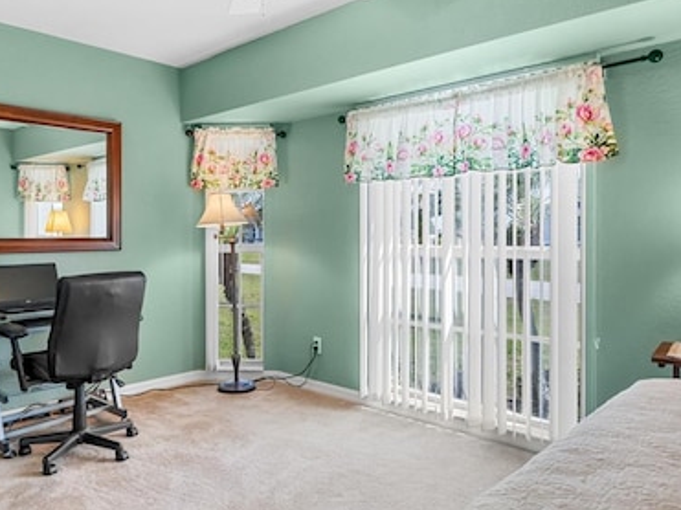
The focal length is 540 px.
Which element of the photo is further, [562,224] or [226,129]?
[226,129]

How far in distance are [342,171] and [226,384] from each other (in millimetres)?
1816

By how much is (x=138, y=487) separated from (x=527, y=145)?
102 inches

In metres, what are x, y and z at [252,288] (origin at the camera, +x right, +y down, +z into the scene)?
(-0.74, 0.28, 4.42)

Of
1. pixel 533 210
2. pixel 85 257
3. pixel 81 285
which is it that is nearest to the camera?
pixel 81 285

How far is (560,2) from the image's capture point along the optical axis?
233cm

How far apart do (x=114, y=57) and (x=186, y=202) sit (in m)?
1.17

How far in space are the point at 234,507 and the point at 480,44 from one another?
2.35m

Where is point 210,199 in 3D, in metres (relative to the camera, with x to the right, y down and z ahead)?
(-1.01, -0.43, 4.05)

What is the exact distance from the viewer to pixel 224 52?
3.84 metres

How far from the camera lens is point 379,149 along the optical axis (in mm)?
3540

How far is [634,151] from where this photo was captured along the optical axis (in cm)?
275

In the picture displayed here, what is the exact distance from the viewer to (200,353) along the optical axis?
4.33 m

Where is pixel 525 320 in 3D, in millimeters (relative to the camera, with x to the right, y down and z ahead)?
(1013, 362, 3054)

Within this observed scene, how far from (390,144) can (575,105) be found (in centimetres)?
111

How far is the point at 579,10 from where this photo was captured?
2.29 metres

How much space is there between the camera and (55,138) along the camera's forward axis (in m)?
3.50

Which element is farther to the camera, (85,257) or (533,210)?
(85,257)

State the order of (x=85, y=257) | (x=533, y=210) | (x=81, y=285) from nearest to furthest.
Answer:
(x=81, y=285)
(x=533, y=210)
(x=85, y=257)

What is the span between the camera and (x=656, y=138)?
8.83 feet

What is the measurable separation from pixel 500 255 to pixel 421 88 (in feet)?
3.70

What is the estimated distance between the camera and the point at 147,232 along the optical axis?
4003 millimetres

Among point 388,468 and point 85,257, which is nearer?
point 388,468
